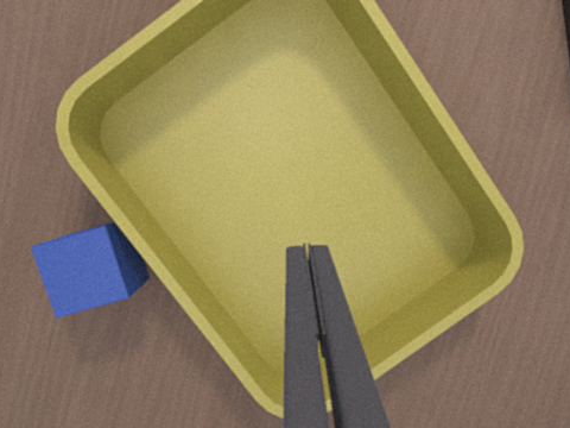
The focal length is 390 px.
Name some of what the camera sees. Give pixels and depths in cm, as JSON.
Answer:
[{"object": "bin", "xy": [285, 164], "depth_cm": 31.7}, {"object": "cube", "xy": [89, 269], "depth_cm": 26.9}]

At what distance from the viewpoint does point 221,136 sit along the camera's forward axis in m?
0.312

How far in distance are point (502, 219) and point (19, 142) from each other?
368 millimetres

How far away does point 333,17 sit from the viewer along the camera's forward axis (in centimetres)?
30.7

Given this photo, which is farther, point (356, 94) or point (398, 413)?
point (398, 413)

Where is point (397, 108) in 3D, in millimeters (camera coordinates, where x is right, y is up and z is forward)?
(90, 84, 317)

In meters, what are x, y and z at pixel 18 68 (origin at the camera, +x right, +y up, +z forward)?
(-0.206, 0.113, 0.302)

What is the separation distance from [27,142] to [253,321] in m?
0.231

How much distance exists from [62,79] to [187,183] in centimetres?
12.5

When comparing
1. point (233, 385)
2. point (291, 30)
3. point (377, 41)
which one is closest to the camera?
point (377, 41)

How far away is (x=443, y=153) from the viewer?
29.6 cm

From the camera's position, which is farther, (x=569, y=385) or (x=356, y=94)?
(x=569, y=385)

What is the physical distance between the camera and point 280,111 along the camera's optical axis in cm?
31.3

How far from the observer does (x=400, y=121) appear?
31.8 centimetres

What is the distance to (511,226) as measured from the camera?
11.00 inches

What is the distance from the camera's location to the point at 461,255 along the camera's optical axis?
1.092ft

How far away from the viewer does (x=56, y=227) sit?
31.7 cm

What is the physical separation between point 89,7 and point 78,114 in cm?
9.6
